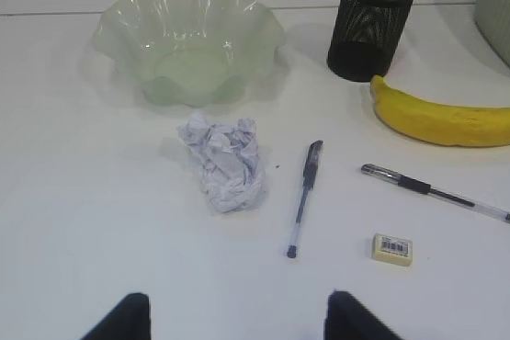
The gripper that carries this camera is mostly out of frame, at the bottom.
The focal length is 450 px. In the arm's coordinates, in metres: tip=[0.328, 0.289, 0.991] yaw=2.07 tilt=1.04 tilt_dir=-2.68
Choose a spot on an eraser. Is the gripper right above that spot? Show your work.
Eraser: pixel (392, 248)
Going straight down, the gripper lands: below the image
Gap right in the image ≈ 0.155 m
Gap up in the image ≈ 0.169 m
Image right, in the arm's axes = (cos(yaw), sin(yaw)) = (cos(2.07), sin(2.07)) = (-0.479, 0.878)
Image up, in the arm's axes = (-sin(yaw), cos(yaw)) = (-0.878, -0.479)
Move = gap right × image right + gap up × image up = 0.155 × (-0.479, 0.878) + 0.169 × (-0.878, -0.479) = (-0.223, 0.055) m
Target = tip + move = (0.328, 0.289) + (-0.223, 0.055) = (0.105, 0.344) m
Length of the move = √((-0.223)² + 0.055²) = 0.230 m
Lined up (within 0.02 m)? 0.230 ≥ 0.02, so no
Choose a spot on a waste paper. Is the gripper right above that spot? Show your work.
Waste paper: pixel (224, 161)
Going straight down, the gripper lands: below the image
Gap right in the image ≈ 0.005 m
Gap up in the image ≈ 0.242 m
Image right, in the arm's axes = (cos(yaw), sin(yaw)) = (cos(2.07), sin(2.07)) = (-0.479, 0.878)
Image up, in the arm's axes = (-sin(yaw), cos(yaw)) = (-0.878, -0.479)
Move = gap right × image right + gap up × image up = 0.005 × (-0.479, 0.878) + 0.242 × (-0.878, -0.479) = (-0.215, -0.112) m
Target = tip + move = (0.328, 0.289) + (-0.215, -0.112) = (0.113, 0.177) m
Length of the move = √((-0.215)² + (-0.112)²) = 0.242 m
Lined up (within 0.02 m)? 0.242 ≥ 0.02, so no
